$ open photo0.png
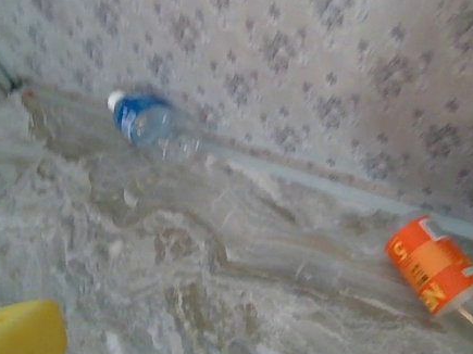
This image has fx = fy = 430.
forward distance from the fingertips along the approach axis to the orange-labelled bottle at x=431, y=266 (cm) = 23.2
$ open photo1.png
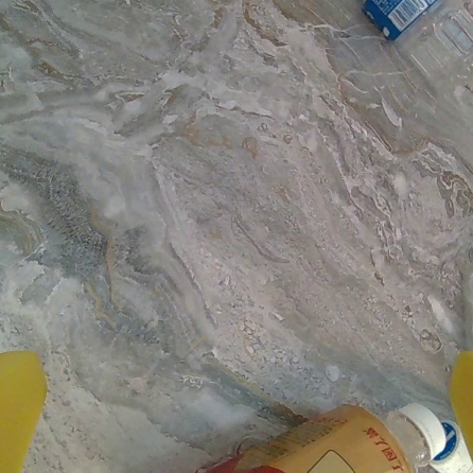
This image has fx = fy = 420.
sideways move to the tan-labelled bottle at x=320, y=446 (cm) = 3.8 to the right
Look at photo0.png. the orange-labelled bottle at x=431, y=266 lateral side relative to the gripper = right
